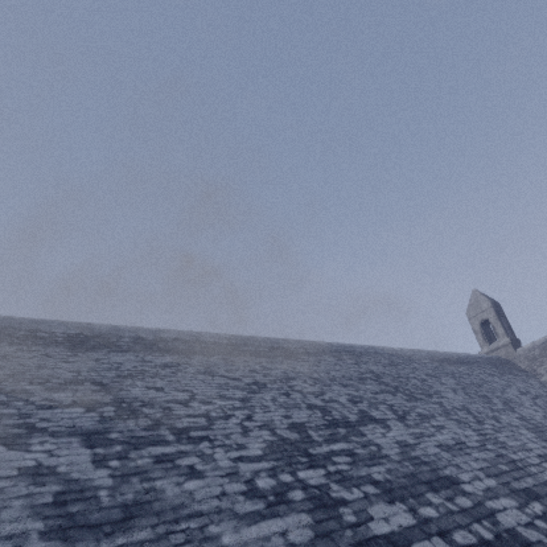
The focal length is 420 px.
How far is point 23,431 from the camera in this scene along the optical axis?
627 centimetres

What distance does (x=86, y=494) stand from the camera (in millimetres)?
5231

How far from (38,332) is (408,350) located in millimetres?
12851

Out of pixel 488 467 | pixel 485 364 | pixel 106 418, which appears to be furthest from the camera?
pixel 485 364

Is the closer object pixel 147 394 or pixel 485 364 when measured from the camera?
pixel 147 394

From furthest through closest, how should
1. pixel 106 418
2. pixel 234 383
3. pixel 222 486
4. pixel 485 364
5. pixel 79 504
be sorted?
pixel 485 364 → pixel 234 383 → pixel 106 418 → pixel 222 486 → pixel 79 504

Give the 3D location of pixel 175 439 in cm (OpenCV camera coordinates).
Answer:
(-140, 246, 679)

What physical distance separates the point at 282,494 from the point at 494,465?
4789mm

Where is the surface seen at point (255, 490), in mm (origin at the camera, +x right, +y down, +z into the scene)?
(-174, 2815, 5822)

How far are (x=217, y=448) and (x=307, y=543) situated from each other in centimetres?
216

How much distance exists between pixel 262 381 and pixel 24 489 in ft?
18.3

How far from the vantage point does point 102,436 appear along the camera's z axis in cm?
652

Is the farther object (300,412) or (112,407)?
(300,412)

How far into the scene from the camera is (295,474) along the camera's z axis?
20.9 ft

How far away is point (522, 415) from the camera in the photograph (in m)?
11.7

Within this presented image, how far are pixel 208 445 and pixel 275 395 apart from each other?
2.81 metres

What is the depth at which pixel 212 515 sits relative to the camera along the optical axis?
5.20 metres

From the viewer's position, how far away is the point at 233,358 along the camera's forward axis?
452 inches

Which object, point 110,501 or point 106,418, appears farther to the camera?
point 106,418

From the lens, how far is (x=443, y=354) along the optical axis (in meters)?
18.2

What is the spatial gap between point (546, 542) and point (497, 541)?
88 centimetres

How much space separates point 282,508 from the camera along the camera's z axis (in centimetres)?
555

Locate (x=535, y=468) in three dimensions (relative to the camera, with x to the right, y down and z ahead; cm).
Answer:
(540, 401, 833)
